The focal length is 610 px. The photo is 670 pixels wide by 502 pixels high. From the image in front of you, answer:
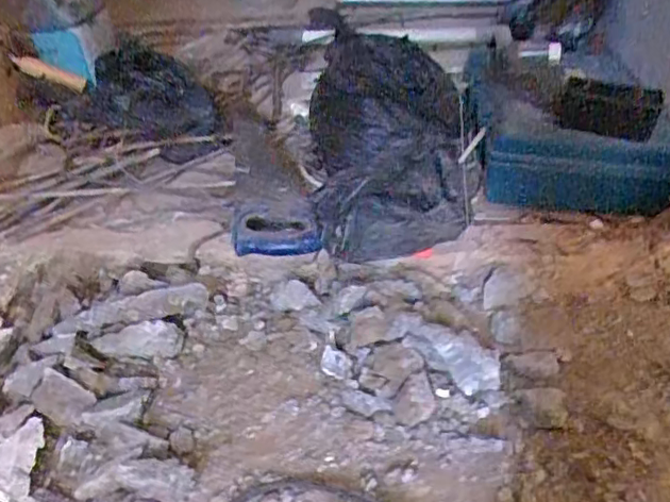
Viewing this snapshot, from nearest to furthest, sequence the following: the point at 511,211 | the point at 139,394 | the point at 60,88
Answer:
the point at 139,394, the point at 511,211, the point at 60,88

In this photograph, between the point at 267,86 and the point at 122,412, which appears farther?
the point at 267,86

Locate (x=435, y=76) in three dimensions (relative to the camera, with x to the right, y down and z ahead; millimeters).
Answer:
(154, -269, 942)

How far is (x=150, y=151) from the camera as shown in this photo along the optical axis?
1073 millimetres

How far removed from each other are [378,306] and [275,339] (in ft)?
0.456

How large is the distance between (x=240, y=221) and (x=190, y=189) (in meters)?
0.177

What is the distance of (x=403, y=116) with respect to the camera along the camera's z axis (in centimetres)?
96.4

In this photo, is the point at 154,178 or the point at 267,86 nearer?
the point at 154,178

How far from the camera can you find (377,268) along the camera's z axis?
0.878 metres

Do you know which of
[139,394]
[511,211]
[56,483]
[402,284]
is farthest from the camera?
[511,211]

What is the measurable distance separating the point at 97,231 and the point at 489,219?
0.617m

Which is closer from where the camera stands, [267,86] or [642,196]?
[642,196]

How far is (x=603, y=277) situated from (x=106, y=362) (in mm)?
687

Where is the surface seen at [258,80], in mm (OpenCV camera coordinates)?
(-189, -424, 1522)

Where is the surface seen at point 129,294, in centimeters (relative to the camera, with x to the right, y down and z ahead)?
(-27.8, 5.8, 82.8)

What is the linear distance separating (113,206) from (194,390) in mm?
402

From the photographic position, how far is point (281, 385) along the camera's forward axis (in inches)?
29.32

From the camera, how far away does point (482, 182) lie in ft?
3.395

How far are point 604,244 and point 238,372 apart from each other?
0.566 m

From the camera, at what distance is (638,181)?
3.234 feet

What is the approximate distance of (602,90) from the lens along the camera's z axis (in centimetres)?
112.7

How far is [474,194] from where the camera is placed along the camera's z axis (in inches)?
40.83

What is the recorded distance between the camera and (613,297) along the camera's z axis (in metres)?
0.859
